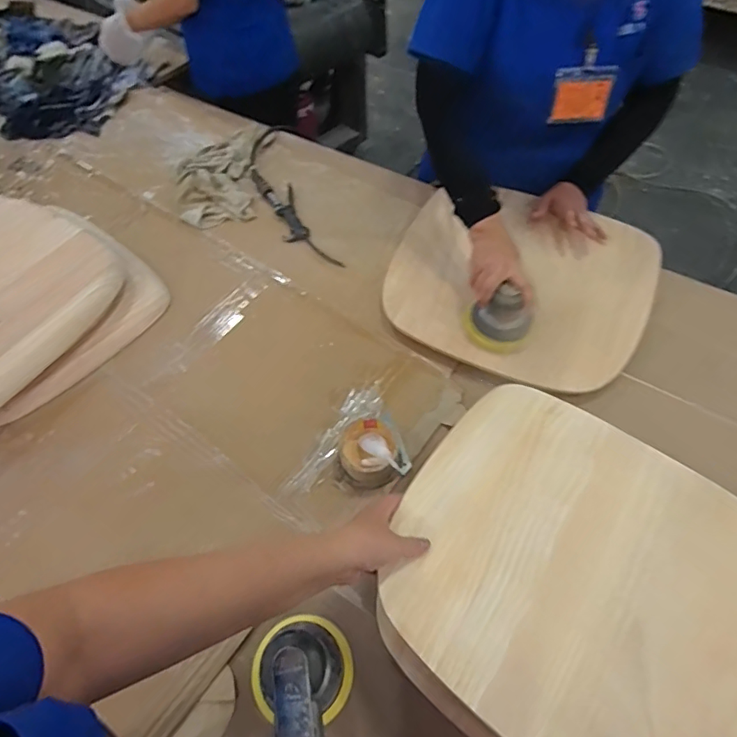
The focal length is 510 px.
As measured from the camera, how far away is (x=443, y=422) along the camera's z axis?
0.78 m

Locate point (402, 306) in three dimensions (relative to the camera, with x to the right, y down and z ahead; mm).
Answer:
(59, -106, 866)

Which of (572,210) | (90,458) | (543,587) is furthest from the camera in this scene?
(572,210)

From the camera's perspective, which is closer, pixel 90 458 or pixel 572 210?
pixel 90 458

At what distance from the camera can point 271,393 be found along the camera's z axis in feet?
2.67

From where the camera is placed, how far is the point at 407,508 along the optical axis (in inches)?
23.41

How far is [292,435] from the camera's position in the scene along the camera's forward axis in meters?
0.77

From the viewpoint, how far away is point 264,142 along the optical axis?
3.856ft

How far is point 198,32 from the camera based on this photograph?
50.63 inches

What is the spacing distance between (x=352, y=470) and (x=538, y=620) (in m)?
0.29

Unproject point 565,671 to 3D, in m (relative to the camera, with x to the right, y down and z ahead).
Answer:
(0.191, 0.294, 0.490)

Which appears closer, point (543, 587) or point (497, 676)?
point (497, 676)

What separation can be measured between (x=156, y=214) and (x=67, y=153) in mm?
347

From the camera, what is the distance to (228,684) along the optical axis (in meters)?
0.61

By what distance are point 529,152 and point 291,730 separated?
2.999 feet

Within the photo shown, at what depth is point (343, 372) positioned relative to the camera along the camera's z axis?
830 millimetres

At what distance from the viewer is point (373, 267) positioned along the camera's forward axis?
3.053 feet

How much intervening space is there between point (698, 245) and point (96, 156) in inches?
78.75

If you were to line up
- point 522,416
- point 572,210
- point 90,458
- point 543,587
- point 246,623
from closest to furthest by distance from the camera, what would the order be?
point 246,623 < point 543,587 < point 522,416 < point 90,458 < point 572,210

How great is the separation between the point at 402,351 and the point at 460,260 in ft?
0.68

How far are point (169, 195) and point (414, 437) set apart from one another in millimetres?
761

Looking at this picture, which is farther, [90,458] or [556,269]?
[556,269]

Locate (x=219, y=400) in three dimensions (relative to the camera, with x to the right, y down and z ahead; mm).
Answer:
(-237, 51, 803)
